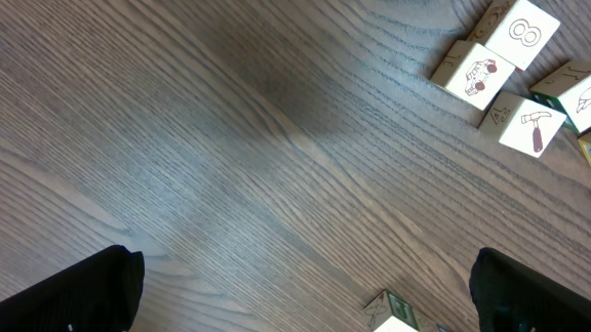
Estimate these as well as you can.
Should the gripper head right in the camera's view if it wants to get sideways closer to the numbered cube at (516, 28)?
yes
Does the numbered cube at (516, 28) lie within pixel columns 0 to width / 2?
no
